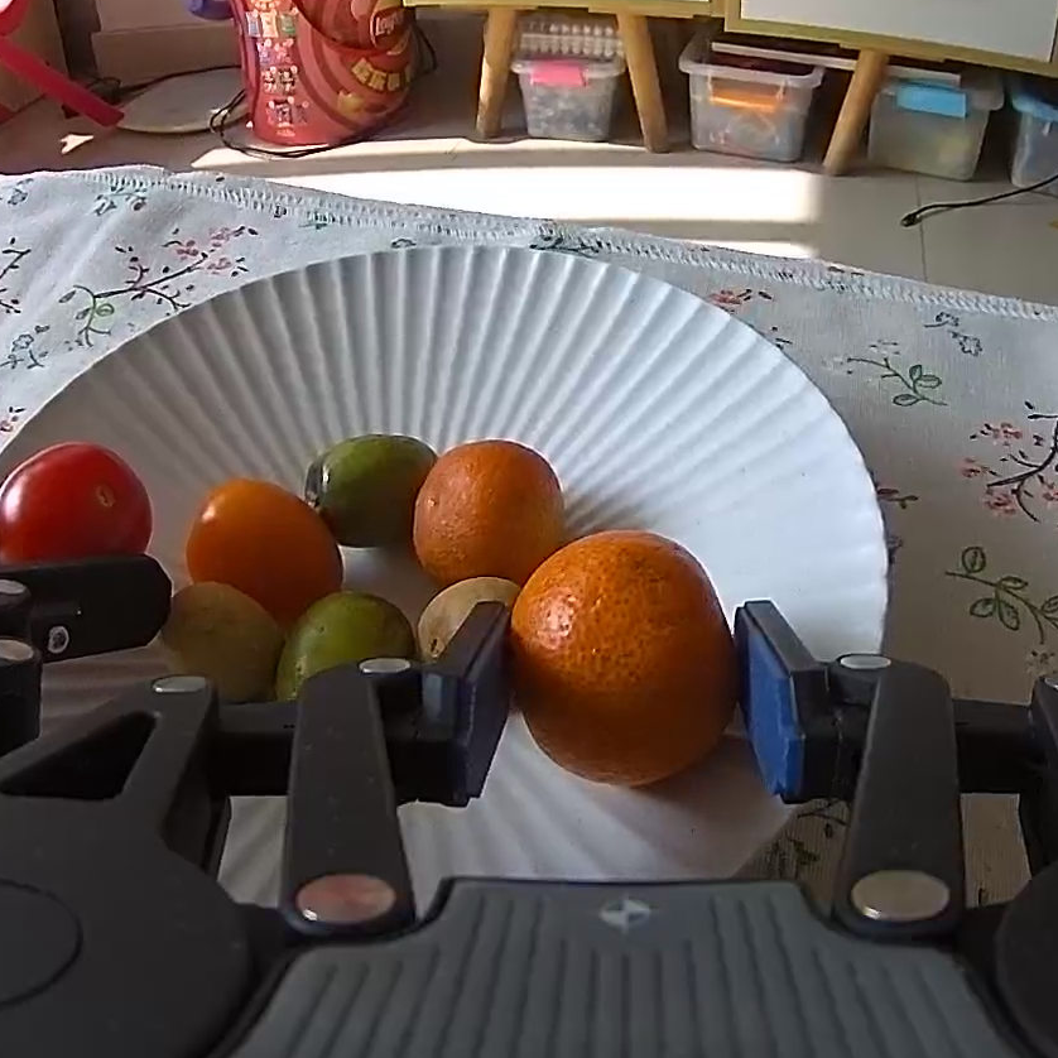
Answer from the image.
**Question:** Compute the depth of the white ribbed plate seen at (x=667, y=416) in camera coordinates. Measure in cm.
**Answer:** 23.0 centimeters

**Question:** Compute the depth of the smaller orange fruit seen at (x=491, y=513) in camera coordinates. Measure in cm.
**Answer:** 19.5 centimeters

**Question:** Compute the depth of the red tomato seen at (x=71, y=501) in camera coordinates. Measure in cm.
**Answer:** 15.9 centimeters

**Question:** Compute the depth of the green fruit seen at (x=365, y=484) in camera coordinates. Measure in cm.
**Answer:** 21.2 centimeters

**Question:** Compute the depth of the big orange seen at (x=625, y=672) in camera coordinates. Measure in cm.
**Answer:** 12.0 centimeters

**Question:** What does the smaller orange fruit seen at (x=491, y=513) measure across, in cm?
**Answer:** 3.3 centimeters

